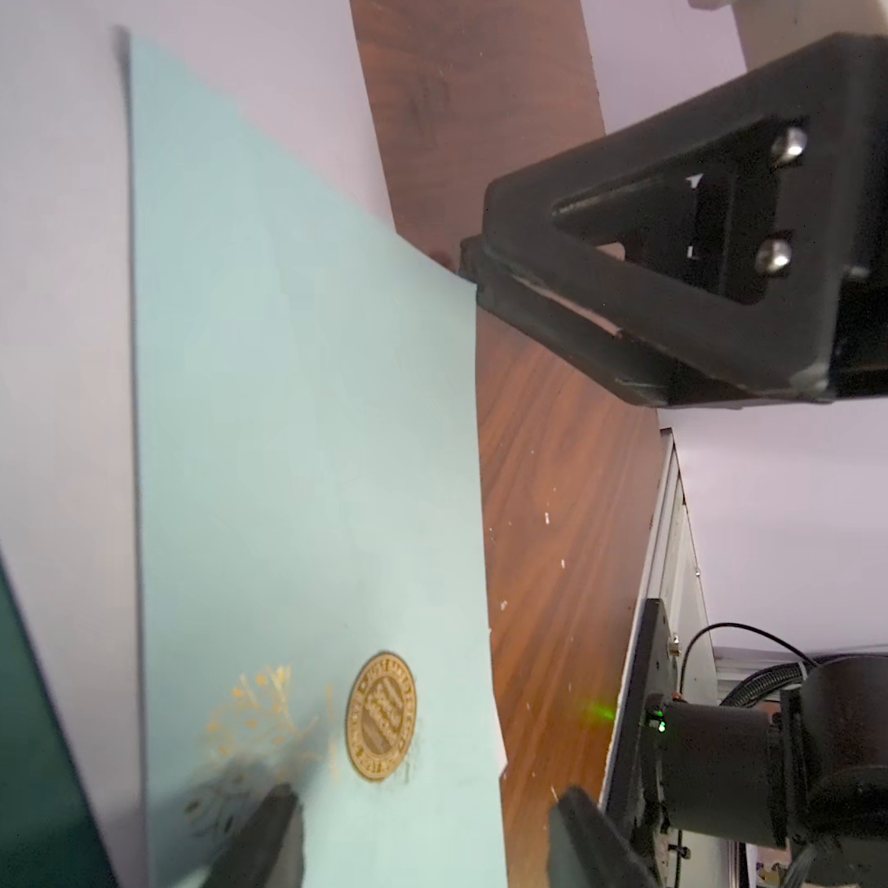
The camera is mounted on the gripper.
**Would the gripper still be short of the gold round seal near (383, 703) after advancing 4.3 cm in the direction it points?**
no

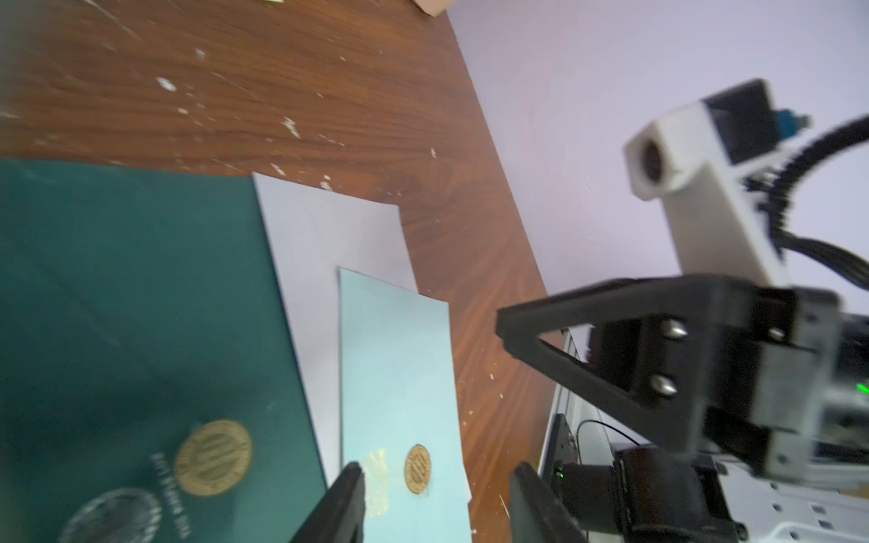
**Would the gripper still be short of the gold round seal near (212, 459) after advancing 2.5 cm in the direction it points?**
no

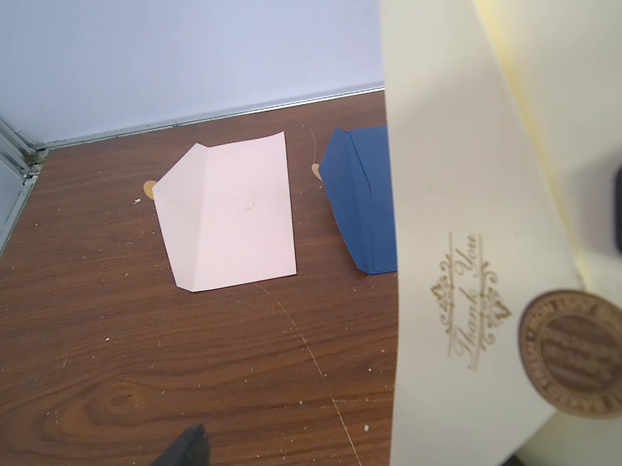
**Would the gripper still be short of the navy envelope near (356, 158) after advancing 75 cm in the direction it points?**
no

